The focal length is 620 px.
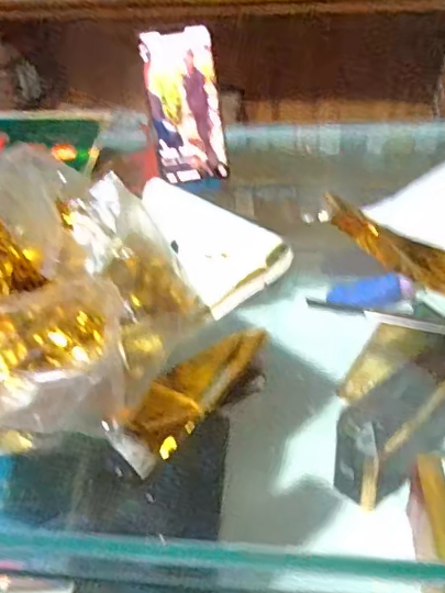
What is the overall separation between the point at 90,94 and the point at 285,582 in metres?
1.776

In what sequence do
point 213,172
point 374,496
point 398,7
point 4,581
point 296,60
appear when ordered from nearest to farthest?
1. point 4,581
2. point 374,496
3. point 213,172
4. point 398,7
5. point 296,60

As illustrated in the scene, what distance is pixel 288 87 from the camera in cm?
169.8

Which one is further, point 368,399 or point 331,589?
point 368,399

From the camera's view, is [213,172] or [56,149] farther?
[213,172]

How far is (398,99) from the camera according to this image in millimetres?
1569

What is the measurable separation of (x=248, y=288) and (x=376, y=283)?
39.8cm

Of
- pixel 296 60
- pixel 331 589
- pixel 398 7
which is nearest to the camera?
pixel 331 589

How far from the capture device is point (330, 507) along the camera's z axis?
60.5 cm

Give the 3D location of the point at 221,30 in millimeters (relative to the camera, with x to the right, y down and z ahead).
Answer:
(-3, -697, 1629)

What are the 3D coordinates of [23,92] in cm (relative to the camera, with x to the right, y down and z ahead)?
(-51.6, -52.9, 161.8)

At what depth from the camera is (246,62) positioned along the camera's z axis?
168.5 centimetres

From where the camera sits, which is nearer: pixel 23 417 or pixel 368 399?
pixel 23 417

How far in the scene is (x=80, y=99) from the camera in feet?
6.013

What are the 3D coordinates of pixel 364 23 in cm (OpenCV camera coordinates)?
(34.1, -65.7, 149.4)

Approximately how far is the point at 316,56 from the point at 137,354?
1440 mm

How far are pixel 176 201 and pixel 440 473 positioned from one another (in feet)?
1.110

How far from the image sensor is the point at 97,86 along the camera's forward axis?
187.4 cm

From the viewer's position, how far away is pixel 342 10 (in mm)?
1396

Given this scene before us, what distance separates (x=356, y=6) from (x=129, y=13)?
516mm

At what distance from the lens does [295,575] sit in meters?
0.328

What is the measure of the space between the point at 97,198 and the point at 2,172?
0.073 metres

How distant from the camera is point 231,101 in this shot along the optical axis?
5.731 ft
